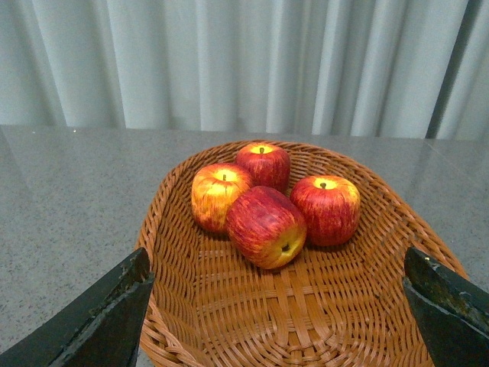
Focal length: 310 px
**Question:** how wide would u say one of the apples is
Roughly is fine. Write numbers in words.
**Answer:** three inches

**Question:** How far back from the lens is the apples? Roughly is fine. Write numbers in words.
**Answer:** eleven inches

